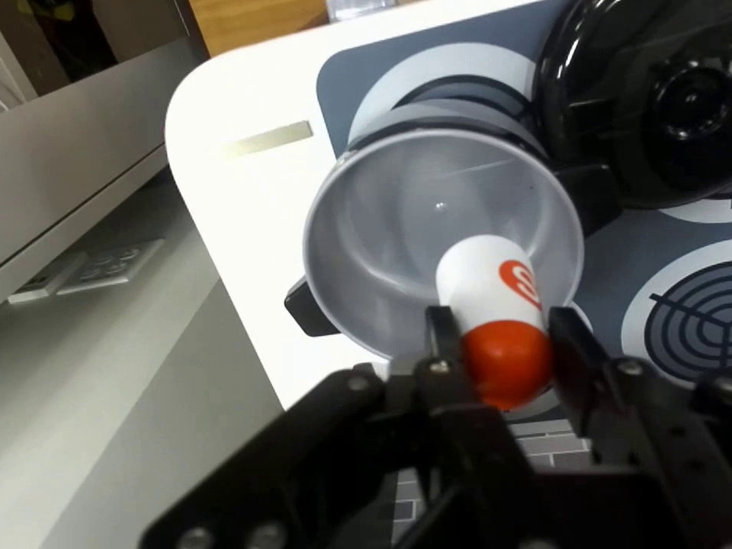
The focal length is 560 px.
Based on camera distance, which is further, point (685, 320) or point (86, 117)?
point (86, 117)

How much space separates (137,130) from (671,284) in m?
0.78

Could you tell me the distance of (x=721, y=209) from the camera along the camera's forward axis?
0.914 feet

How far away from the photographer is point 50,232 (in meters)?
0.68

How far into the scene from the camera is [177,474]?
2.140 feet

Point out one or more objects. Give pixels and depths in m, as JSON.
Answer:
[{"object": "salt cellar", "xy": [483, 277], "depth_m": 0.174}]

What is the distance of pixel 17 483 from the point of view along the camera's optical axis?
0.55 meters

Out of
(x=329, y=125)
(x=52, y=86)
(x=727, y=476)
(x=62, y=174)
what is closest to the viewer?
(x=727, y=476)

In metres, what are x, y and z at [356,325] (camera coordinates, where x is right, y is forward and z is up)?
(-0.005, 0.287, -0.026)

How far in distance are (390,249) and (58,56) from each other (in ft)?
2.78

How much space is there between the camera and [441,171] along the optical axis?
0.29m

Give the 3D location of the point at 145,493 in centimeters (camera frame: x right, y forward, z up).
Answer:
(-22.9, 60.1, -22.9)

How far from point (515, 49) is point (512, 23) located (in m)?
0.01

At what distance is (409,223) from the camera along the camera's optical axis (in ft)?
1.01

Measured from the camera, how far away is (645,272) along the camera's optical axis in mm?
305

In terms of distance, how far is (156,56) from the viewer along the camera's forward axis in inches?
35.75

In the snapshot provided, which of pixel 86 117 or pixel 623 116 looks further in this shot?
pixel 86 117

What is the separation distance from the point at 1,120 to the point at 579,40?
622mm
